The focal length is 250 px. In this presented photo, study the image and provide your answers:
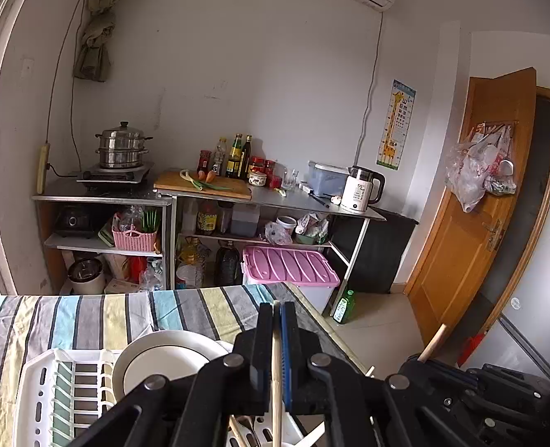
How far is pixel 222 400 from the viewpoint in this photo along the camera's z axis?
59 mm

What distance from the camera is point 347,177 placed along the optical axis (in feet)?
4.377

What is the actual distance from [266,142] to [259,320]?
148.3cm

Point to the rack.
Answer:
[44, 397]

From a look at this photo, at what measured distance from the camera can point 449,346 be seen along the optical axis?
1.364 m

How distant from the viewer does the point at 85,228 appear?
1.020 meters

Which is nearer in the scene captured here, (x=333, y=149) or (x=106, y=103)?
(x=106, y=103)

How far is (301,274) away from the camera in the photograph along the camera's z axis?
1389 millimetres

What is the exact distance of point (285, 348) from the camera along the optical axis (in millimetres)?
83

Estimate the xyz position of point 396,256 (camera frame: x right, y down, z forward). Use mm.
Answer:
(978, 254, 1861)

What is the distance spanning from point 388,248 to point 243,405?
196.6 centimetres

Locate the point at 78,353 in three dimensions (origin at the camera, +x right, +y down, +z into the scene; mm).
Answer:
(-303, 191, 262)

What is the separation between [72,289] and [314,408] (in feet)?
5.039

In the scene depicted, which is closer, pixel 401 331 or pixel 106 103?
pixel 106 103

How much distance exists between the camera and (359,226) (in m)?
1.458

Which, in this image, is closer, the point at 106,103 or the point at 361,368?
the point at 361,368

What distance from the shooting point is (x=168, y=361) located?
0.854ft

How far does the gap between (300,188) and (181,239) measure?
2.613ft
